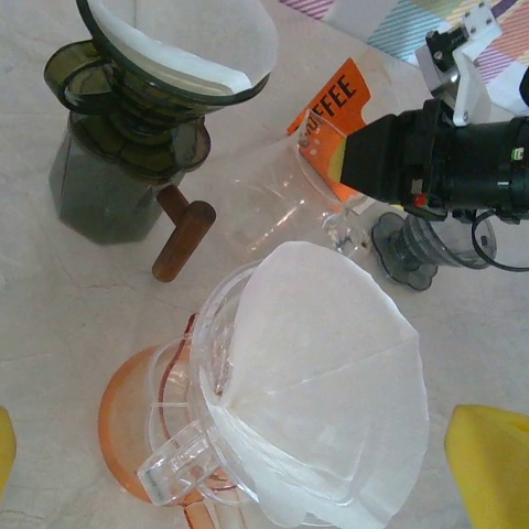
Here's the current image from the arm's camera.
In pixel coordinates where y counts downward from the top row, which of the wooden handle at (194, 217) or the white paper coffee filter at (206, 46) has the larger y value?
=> the wooden handle
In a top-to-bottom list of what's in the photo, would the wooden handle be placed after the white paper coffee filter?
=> yes
